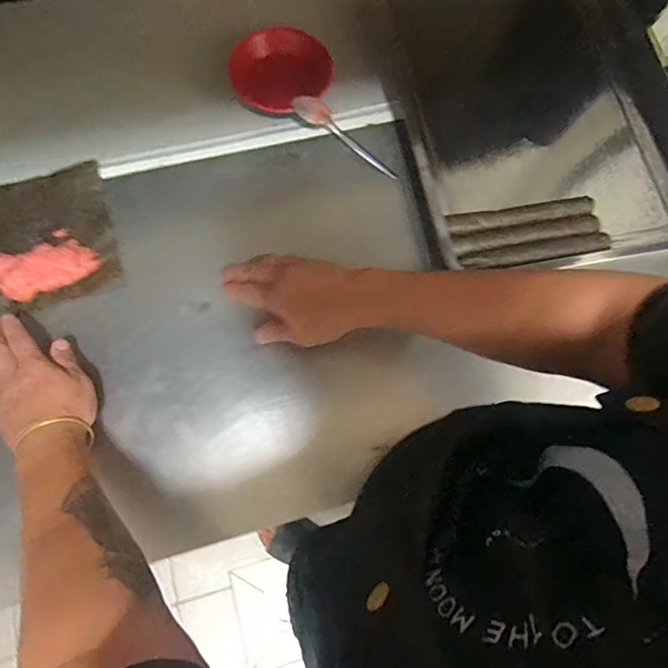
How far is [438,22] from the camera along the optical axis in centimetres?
80.0

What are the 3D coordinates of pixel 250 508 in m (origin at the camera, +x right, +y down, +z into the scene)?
(-0.094, 0.196, 0.525)

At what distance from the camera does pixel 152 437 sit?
0.536 metres

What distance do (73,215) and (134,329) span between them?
17.6 centimetres

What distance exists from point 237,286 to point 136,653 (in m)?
0.331

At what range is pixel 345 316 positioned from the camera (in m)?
0.479

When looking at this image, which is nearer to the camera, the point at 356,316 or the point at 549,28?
the point at 356,316

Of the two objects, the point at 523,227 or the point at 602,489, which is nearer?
the point at 602,489

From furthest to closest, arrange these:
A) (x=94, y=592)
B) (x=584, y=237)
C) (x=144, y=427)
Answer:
(x=584, y=237) → (x=144, y=427) → (x=94, y=592)

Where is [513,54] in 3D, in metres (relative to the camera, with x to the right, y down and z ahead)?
(0.306, -0.478, 0.799)

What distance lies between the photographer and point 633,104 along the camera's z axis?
69.0cm

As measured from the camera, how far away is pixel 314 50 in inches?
24.99

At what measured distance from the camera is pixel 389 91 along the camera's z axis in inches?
26.89

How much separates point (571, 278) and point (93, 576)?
432mm

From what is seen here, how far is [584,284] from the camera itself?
0.383 metres

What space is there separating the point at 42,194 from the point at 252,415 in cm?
39.3

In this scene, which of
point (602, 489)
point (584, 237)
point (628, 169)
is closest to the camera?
point (602, 489)

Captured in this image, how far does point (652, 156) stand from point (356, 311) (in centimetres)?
52.5

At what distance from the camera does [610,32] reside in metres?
0.680

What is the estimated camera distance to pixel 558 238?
59.4cm

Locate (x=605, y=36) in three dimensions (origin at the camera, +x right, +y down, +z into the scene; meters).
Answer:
(0.398, -0.437, 0.687)

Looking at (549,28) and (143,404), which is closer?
(143,404)

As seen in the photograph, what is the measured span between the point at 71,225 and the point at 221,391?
0.962 ft
